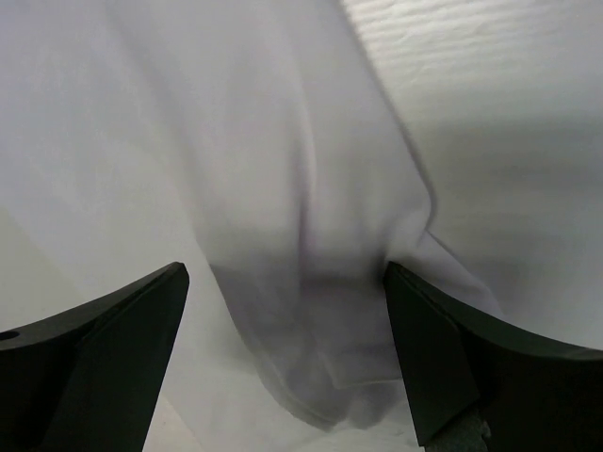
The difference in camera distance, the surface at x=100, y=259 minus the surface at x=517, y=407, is 14.1 centimetres.
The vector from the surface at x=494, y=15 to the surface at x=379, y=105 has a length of 4.2 centimetres.
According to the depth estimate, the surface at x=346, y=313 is 15.7 centimetres from the camera.
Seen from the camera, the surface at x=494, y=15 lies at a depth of 10.9 centimetres.
